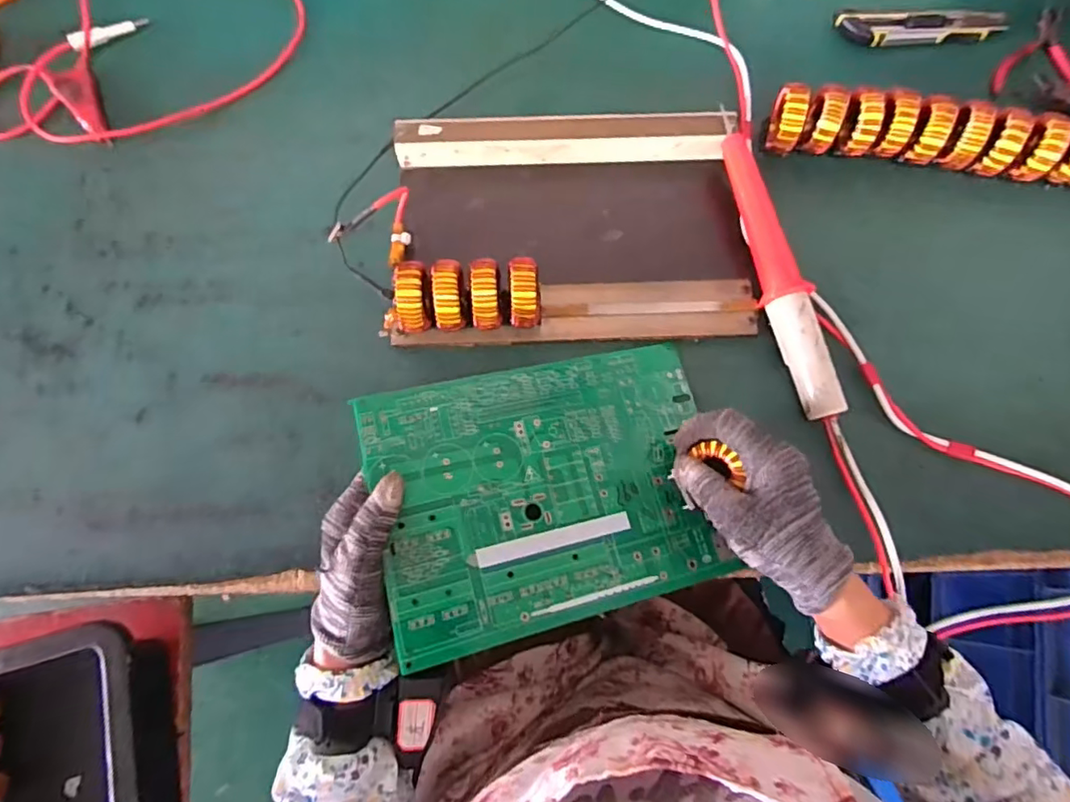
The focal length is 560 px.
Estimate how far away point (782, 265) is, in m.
0.45
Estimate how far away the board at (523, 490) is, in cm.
40.0
